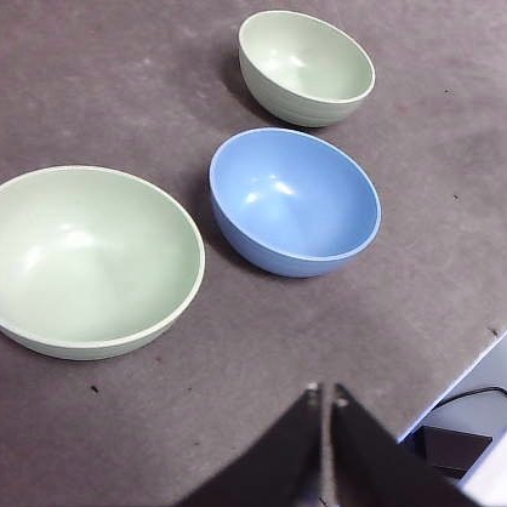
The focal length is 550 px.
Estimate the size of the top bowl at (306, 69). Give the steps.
Physical size ≈ 13.6 cm
Edges: (240, 27), (358, 106)
Size in pixels = √((358 − 240)² + (106 − 27)²) = 142 px
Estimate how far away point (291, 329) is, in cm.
41.5
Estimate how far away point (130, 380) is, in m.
0.355
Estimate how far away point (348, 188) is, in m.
0.469
